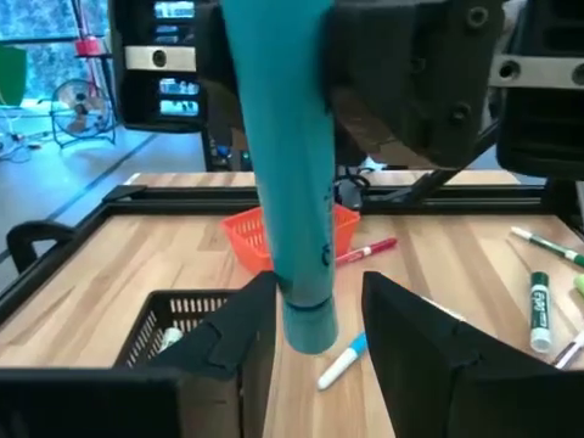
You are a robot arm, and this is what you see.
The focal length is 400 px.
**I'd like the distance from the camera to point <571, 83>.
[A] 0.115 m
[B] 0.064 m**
[A] 0.115 m

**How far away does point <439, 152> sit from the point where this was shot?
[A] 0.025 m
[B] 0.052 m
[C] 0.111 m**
[C] 0.111 m

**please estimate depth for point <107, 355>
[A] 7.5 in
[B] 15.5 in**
[B] 15.5 in

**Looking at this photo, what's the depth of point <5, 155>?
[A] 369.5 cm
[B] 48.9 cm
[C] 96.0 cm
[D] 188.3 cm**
[A] 369.5 cm

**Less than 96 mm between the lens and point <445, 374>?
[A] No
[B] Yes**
[B] Yes

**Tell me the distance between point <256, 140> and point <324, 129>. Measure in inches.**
0.6 in

